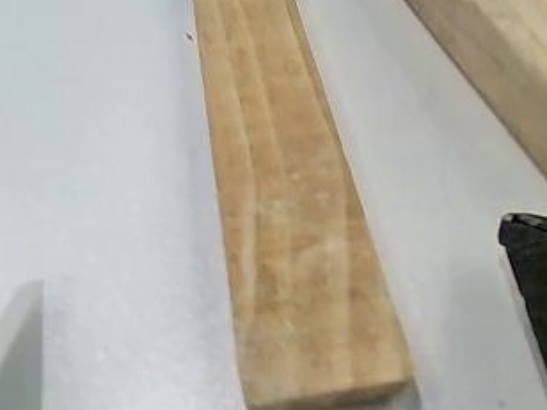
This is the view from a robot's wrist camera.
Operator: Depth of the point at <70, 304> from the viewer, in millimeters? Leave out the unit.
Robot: 106
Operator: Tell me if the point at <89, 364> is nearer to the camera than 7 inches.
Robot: yes
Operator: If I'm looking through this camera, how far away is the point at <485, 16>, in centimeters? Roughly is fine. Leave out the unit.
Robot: 12
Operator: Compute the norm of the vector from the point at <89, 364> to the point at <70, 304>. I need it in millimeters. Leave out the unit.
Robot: 14
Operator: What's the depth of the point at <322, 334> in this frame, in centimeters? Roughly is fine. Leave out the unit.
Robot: 9
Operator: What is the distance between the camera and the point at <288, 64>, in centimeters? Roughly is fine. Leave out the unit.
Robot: 12
